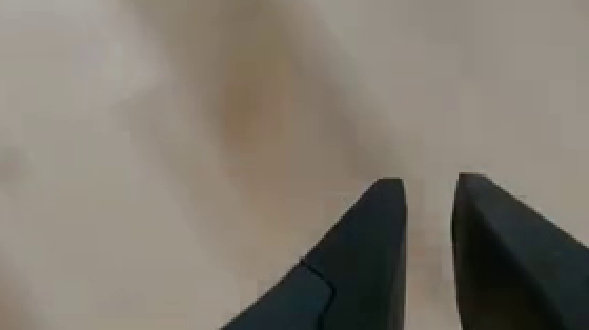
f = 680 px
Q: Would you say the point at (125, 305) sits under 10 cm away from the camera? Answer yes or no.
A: no
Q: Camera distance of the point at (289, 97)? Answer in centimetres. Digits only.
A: 30.2
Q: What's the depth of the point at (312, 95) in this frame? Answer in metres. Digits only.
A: 0.304
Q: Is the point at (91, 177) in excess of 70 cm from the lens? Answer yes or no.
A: no
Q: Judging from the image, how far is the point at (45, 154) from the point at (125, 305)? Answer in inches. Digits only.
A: 2.7
